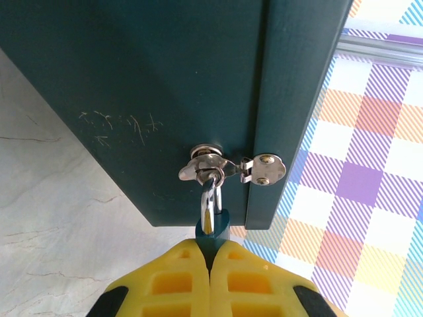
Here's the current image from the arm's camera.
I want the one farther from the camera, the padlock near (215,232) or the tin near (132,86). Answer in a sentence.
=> Of the padlock near (215,232) and the tin near (132,86), the more distant from the viewpoint is the padlock.
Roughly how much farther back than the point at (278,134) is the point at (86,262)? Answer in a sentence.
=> How much farther the point at (86,262) is than the point at (278,134) from the camera: 11.8 cm.
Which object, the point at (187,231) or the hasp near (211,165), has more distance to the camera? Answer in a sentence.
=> Depth comparison of the point at (187,231) and the hasp near (211,165): the farther is the point at (187,231).
